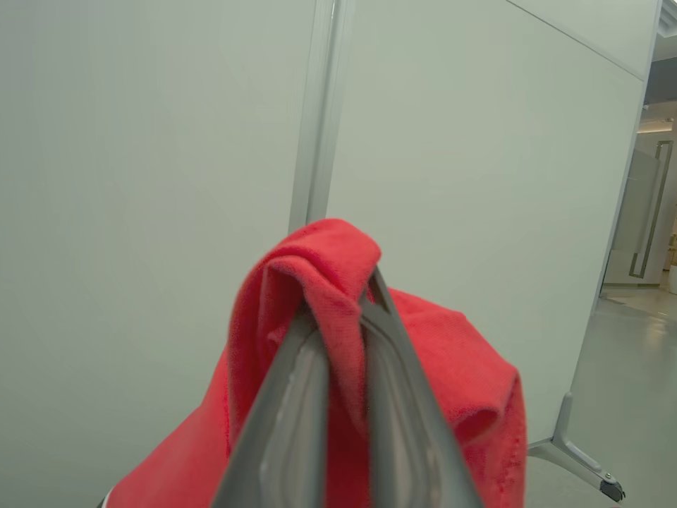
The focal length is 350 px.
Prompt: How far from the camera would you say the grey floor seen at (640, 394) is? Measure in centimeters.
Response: ~182.4 centimeters

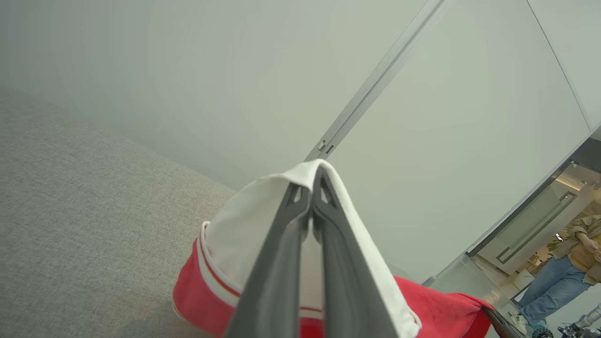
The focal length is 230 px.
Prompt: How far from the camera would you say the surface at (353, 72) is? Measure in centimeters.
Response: ~65.2 centimeters

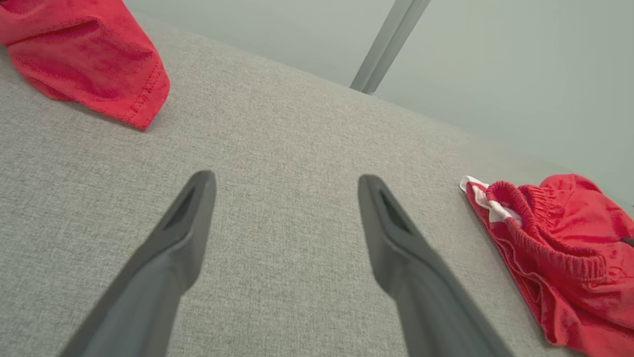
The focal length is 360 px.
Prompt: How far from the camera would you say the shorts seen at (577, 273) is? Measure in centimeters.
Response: ~25.9 centimeters

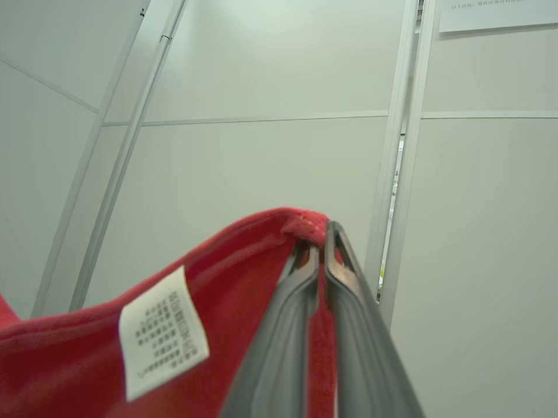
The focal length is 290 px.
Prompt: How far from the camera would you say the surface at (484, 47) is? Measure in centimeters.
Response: ~61.0 centimeters

